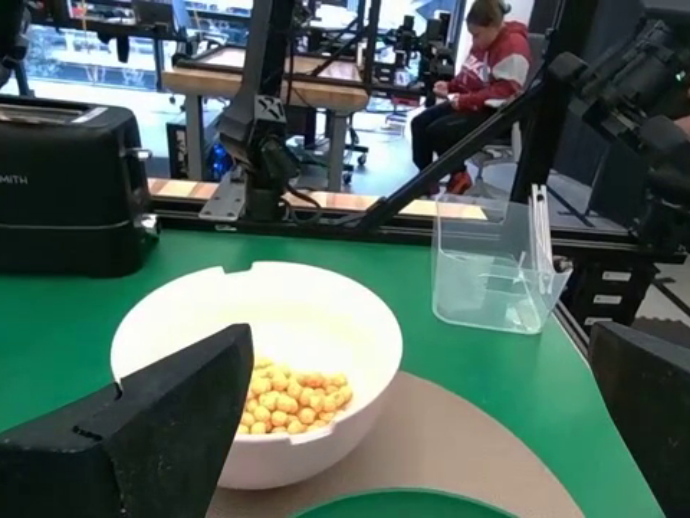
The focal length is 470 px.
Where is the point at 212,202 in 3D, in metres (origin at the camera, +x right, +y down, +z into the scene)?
(-0.190, -0.081, 0.686)

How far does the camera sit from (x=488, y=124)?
1.972 feet

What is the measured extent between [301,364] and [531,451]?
0.195 meters

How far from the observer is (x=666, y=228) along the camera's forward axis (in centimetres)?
67.4

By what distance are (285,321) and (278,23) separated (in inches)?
14.41

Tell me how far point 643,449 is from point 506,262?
0.582 meters

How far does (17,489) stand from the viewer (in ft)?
0.159

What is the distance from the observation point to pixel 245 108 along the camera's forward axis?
0.575m

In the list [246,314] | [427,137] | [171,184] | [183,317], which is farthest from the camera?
[427,137]

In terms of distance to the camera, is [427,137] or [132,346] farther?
[427,137]

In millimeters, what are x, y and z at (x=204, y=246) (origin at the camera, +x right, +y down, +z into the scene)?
(-178, -15, 612)

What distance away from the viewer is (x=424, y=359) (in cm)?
44.8

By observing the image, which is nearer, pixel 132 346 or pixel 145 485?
pixel 145 485

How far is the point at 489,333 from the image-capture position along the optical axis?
1.615 ft

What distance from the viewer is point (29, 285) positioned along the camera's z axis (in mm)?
503

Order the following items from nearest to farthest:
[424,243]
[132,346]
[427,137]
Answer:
[132,346]
[424,243]
[427,137]

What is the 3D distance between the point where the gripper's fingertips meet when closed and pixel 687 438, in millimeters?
54

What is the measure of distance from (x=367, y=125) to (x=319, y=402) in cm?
385.8

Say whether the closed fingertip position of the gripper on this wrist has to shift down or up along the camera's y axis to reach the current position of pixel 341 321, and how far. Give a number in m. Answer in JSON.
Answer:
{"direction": "down", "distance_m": 0.030}

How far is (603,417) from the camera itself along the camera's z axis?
1.291 feet

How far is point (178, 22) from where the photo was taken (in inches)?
146.04

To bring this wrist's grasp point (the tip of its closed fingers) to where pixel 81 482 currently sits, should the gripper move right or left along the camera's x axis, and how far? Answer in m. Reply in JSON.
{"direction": "left", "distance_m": 0.049}

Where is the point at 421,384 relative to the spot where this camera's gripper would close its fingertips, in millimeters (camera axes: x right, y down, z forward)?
(51, 93, 304)

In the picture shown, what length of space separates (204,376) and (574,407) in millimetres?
409

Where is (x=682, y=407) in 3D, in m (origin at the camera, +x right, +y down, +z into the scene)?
(0.057, 0.025, 0.074)

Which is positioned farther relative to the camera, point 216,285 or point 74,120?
point 74,120

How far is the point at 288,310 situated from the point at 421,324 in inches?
6.65
